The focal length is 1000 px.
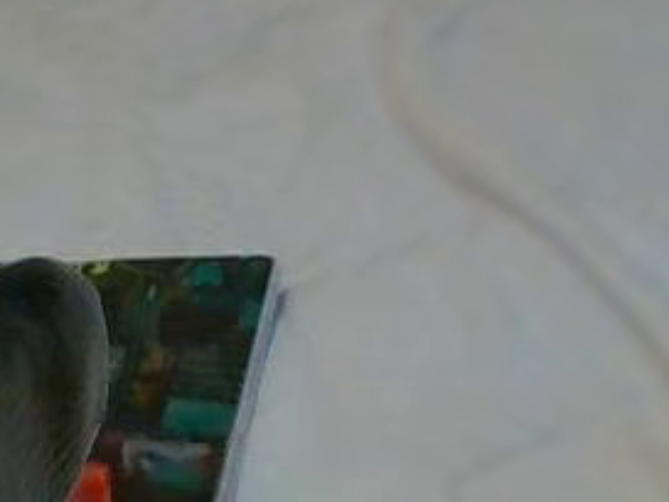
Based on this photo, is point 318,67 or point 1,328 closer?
point 1,328

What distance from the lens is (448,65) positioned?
1.563 ft

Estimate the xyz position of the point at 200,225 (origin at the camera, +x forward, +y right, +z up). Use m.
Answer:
(0.398, -0.053, 0.010)

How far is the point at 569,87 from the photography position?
44.3 centimetres

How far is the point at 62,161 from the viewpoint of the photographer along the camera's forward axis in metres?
0.460

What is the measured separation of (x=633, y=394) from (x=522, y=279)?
0.209ft

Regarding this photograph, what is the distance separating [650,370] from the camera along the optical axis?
0.957 ft

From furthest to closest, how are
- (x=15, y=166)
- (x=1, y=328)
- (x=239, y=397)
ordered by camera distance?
(x=15, y=166) > (x=239, y=397) > (x=1, y=328)

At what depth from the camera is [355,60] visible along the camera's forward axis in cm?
49.7

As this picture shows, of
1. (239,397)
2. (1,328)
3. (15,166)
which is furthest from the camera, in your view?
(15,166)

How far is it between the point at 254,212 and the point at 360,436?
13.2 cm

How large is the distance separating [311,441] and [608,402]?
0.286ft

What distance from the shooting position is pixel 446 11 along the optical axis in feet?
1.738

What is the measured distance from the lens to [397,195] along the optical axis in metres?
0.392

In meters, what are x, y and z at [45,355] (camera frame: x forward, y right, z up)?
(0.086, -0.025, -0.009)

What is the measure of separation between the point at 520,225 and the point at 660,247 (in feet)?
0.167

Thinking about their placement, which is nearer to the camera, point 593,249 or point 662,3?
point 593,249

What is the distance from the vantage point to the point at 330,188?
0.405 meters

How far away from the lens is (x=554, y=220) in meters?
0.360

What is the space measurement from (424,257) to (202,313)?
3.17 inches

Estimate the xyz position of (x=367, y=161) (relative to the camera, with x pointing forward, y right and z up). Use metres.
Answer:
(0.417, 0.014, 0.038)

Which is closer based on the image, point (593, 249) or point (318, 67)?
point (593, 249)

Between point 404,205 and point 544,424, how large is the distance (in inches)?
4.99
